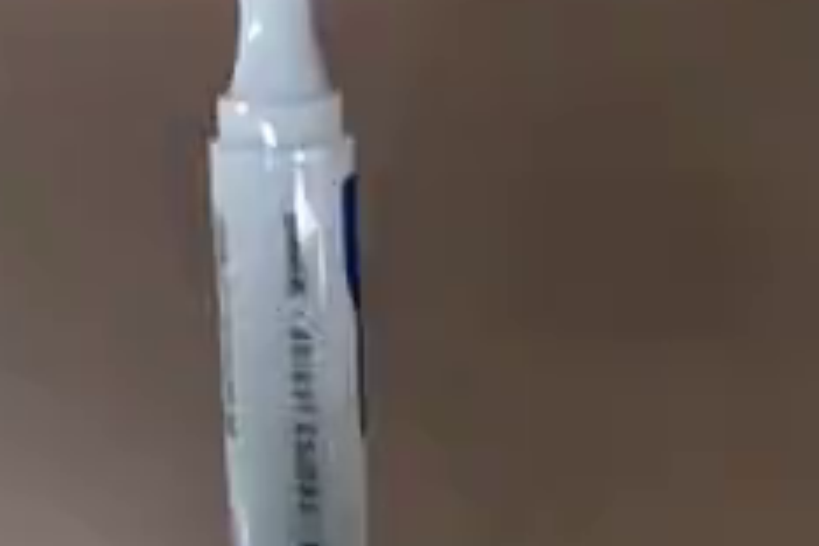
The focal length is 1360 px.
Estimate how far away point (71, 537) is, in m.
0.343
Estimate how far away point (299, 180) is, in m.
0.130
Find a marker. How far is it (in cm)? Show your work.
Position in the image: (285, 162)
Edge pixels: (229, 444), (362, 438)
Size in the image = √((362 − 229)² + (444 − 438)²) = 133 px
True size ≈ 1.3 cm
Depth = focal length × true size / size in the image = 1360 × 1.3 / 133 = 13.3 cm
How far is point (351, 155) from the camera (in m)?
0.135
